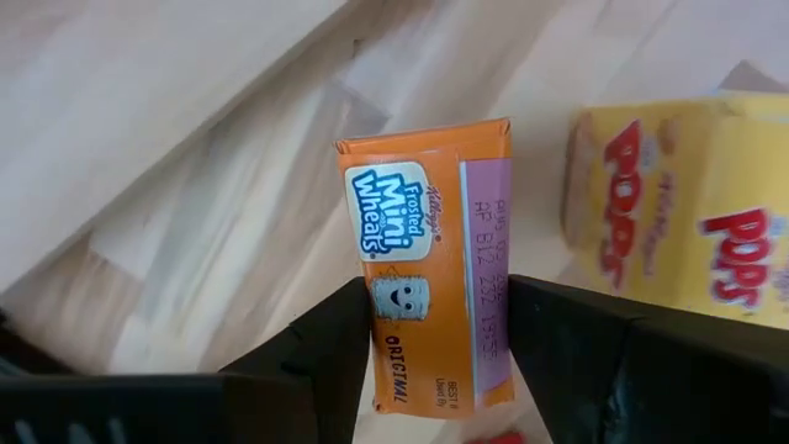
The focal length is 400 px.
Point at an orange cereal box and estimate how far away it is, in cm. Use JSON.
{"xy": [425, 178], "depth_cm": 9.2}
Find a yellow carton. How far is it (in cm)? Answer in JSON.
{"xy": [674, 211], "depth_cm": 10.9}
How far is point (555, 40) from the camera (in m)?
0.201
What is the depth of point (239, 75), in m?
0.181
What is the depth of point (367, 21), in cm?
21.0
